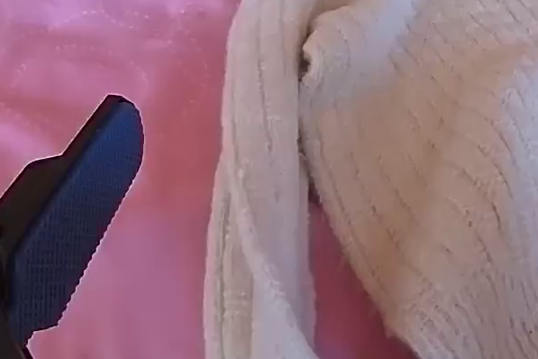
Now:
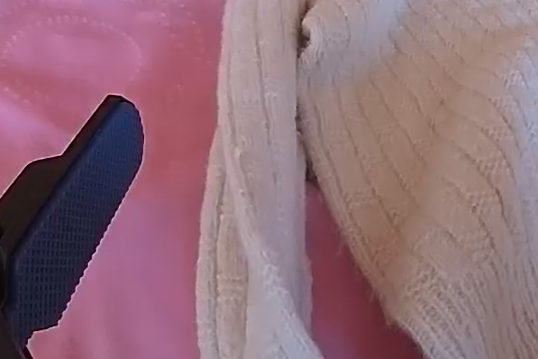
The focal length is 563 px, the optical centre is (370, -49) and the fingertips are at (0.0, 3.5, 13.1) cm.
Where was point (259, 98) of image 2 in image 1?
[262, 121]
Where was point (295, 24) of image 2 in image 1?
[296, 49]
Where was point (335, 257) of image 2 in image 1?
[337, 273]
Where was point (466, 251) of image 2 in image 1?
[463, 265]
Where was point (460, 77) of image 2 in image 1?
[458, 96]
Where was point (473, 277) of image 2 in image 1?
[470, 290]
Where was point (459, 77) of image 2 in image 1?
[457, 96]
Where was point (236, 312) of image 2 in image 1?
[241, 327]
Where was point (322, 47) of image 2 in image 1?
[323, 71]
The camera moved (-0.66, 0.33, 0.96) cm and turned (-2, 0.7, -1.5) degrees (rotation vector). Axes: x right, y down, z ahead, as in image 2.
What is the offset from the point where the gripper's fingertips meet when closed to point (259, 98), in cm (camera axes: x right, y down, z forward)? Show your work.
Same point in image 1: (262, 121)
Lens distortion: small
Corrected for the turn = (262, 121) rotated by (2, -0.7, 1.5) degrees = (252, 97)
Shift in x = 252 - 259 = -7 px, too small to triangulate
Estimated depth ≈ 30.4 cm
Right of the camera ≈ -6.2 cm
Down from the camera ≈ 8.3 cm
Offset = (right, down, depth) - fingertips = (-6.2, 8.3, 30.4) - (0.0, 3.5, 13.1) = (-6.2, 4.8, 17.3) cm
Would closing now pinch that exact spot? no
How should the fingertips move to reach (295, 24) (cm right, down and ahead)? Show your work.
Same point in image 1: (296, 49)
Lens distortion: small
Corrected for the turn = (296, 49) rotated by (2, -0.7, 1.5) degrees = (287, 27)
Shift in x = 287 - 295 = -8 px, too small to triangulate
Estimated depth ≈ 38.1 cm
Right of the camera = (x - centre x) * depth / focal length = (295 - 370) * 38.1 / 563 = -5.1 cm
Down from the camera = (y - centre y) * depth / focal length = (24 - (-49)) * 38.1 / 563 = 4.9 cm
Offset = (right, down, depth) - fingertips = (-5.1, 4.9, 38.1) - (0.0, 3.5, 13.1) = (-5.1, 1.4, 25.0) cm
Would closing now pinch that exact spot? no
